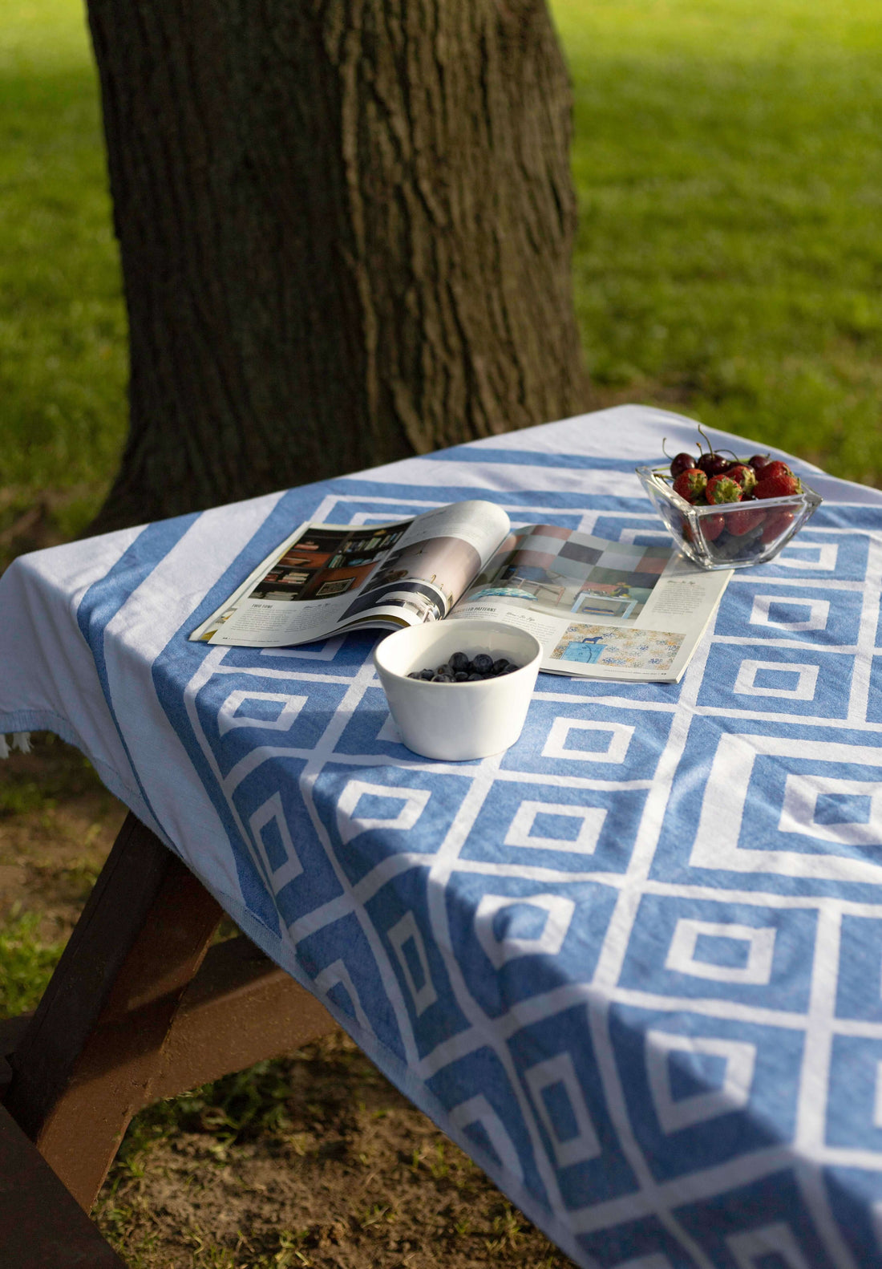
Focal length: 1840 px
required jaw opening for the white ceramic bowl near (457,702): 0.11 m
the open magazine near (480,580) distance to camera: 1.56 m
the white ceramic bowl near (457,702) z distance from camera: 1.28 m
